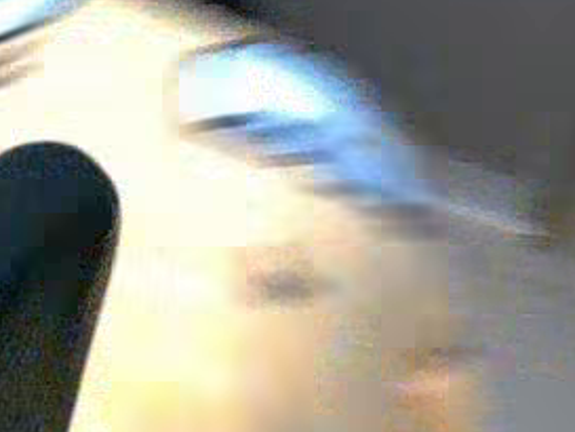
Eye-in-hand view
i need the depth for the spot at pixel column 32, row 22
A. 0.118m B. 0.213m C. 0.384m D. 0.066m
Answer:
C.
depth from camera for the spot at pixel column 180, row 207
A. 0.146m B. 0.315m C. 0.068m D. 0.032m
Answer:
B.
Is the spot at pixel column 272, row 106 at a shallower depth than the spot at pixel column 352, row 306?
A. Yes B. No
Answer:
B.
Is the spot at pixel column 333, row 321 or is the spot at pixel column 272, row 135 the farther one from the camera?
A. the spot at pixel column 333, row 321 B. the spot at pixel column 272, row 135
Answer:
B.
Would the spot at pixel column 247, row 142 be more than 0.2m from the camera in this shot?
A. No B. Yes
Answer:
B.
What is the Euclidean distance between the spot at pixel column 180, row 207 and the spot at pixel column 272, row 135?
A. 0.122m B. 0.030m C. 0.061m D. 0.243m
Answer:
C.
